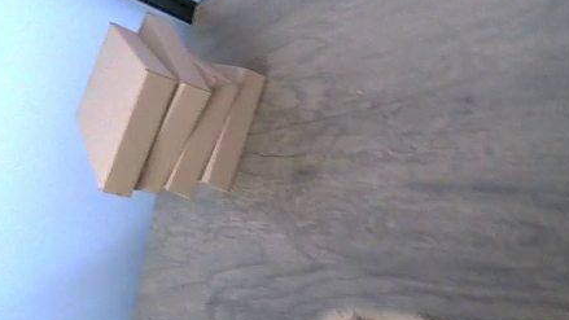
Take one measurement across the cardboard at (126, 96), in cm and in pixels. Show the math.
True size: about 14.2 cm
Edges: (96, 173), (146, 46)
Size in pixels = sqrt((146 - 96)^2 + (173 - 46)^2) = 136 px
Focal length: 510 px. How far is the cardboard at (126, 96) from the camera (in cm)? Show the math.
Distance = focal length * true size / size in pixels = 510 * 14.2 / 136 = 53.2 cm
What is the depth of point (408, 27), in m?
0.405
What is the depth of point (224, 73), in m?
0.557
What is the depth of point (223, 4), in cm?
69.9
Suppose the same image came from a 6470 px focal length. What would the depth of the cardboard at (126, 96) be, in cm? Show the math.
Distance = focal length * true size / size in pixels = 6470 * 14.2 / 136 = 675.5 cm
